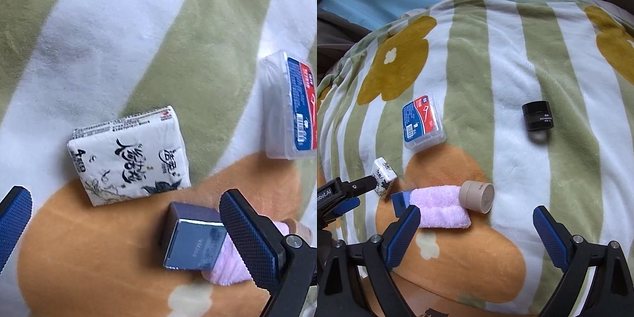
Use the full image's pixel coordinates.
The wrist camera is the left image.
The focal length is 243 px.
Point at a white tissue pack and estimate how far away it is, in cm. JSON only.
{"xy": [127, 158], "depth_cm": 13.2}
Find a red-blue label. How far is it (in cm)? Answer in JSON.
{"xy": [291, 111], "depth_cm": 14.6}
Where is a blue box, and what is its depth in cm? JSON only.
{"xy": [194, 242], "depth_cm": 14.2}
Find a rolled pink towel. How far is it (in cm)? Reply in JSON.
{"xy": [229, 267], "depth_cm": 14.8}
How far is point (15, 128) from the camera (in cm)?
13.7
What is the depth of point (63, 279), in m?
0.147
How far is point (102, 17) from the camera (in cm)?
13.5
